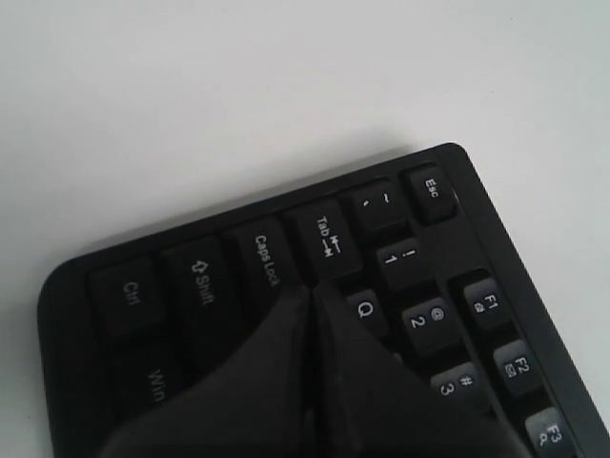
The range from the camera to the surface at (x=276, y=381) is 0.071 meters.
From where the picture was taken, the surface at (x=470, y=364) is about 0.133 meters away.
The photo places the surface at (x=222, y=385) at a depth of 0.070 meters.
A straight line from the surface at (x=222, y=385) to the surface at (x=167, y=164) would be 0.105 meters long.
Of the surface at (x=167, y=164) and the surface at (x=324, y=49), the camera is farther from the surface at (x=324, y=49).
